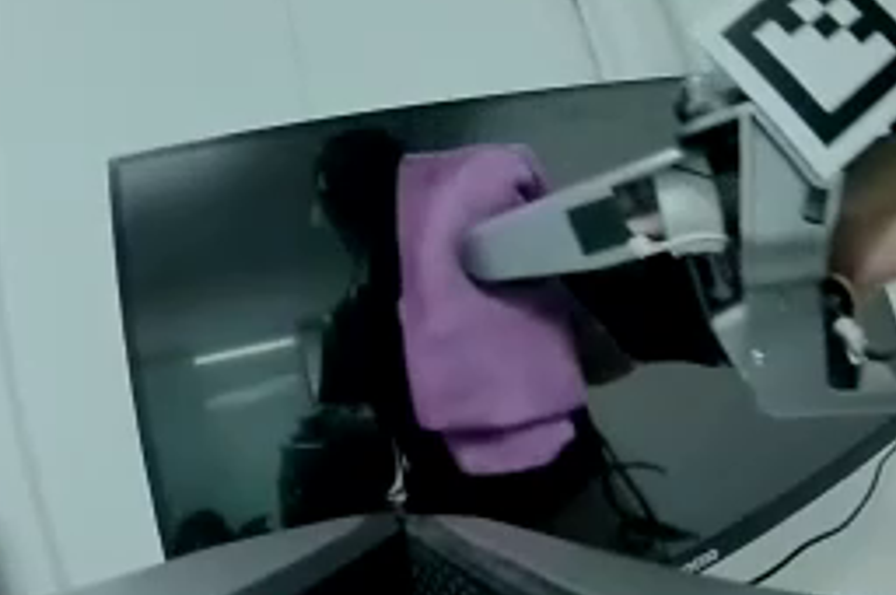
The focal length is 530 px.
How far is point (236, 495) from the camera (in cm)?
27.6
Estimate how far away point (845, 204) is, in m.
0.166
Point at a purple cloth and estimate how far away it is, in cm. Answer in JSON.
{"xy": [495, 369], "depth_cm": 22.4}
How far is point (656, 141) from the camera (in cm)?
40.5
